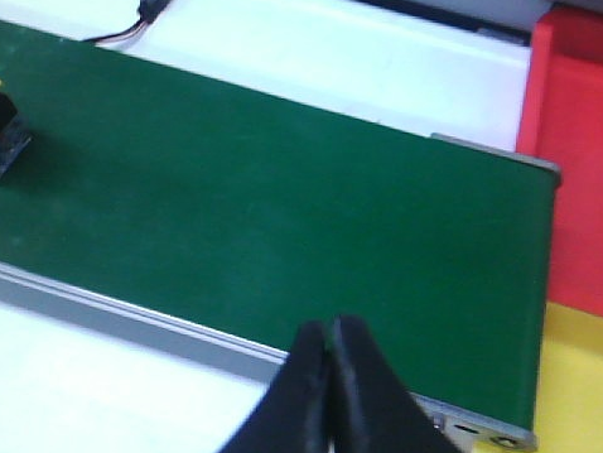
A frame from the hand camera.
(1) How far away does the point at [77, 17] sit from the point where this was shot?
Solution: 19.1 inches.
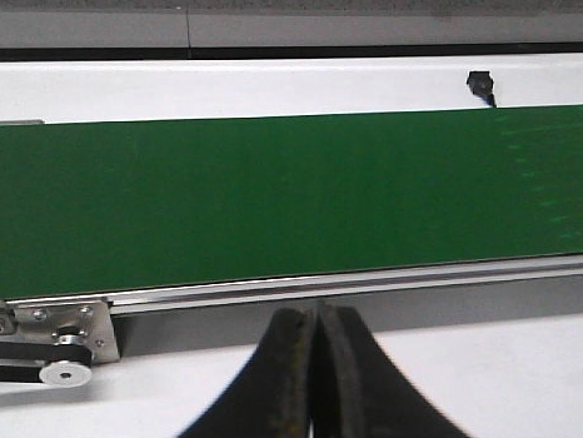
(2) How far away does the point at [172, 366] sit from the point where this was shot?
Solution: 15.7 inches.
